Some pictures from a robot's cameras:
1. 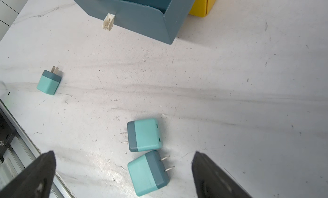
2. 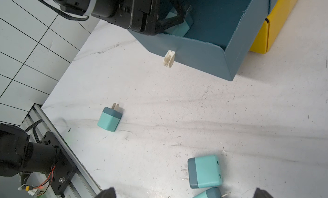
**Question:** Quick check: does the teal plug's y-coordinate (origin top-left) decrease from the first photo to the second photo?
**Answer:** no

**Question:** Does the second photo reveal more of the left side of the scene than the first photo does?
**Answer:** yes

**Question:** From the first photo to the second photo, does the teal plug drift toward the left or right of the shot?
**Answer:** right

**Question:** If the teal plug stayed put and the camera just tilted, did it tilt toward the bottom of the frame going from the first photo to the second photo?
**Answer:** no

